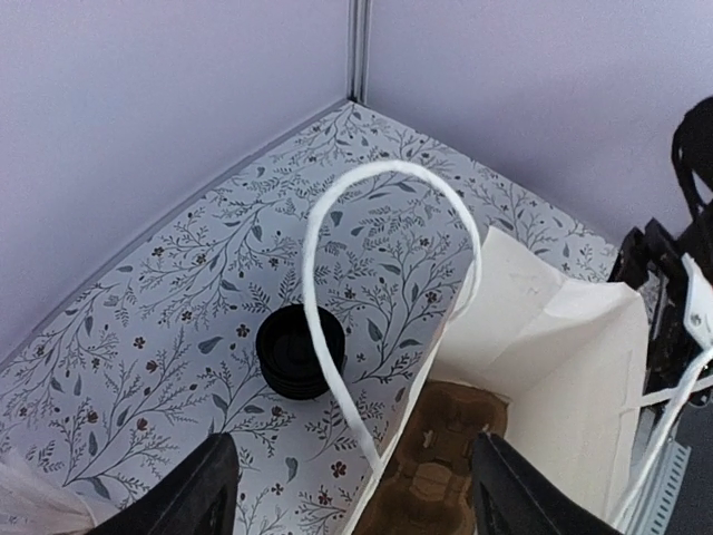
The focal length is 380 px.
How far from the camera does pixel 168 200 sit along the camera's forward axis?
0.557 metres

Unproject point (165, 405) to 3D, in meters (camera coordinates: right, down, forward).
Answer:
(-0.219, 0.167, 0.386)

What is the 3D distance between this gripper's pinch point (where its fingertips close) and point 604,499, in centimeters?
14.7

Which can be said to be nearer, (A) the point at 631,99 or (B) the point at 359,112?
(A) the point at 631,99

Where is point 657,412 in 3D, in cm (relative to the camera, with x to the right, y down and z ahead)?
(42.4, 21.0, 38.2)

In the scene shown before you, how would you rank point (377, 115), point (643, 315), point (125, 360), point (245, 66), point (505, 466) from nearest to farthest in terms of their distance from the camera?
point (505, 466), point (643, 315), point (125, 360), point (245, 66), point (377, 115)

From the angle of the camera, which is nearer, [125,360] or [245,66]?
[125,360]

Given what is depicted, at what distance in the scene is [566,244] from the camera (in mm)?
549

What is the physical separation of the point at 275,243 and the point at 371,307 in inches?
6.47

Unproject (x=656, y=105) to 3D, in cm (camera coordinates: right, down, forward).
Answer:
(46.0, -23.8, 41.4)

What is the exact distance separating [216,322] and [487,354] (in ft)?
1.067

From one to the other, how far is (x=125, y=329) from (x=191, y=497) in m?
0.463

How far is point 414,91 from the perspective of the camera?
706mm

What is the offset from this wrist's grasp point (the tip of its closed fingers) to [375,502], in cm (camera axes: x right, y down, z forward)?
(2.1, 16.9, 20.8)

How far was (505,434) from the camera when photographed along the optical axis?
0.321 meters

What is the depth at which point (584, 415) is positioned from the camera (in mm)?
197

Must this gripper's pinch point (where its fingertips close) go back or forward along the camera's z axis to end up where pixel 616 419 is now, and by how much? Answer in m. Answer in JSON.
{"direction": "forward", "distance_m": 0.064}

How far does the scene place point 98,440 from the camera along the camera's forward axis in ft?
1.146

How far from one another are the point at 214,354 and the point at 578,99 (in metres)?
0.654

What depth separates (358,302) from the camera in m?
0.477

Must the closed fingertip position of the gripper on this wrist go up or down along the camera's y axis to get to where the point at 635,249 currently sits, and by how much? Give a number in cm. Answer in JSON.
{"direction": "up", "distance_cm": 6.2}

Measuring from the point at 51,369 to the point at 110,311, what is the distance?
12.4cm

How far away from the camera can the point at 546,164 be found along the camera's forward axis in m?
0.619

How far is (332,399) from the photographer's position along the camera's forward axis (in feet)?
1.330

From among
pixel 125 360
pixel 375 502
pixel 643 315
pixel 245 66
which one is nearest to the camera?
pixel 643 315

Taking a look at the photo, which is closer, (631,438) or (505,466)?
(505,466)

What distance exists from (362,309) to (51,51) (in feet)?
1.611
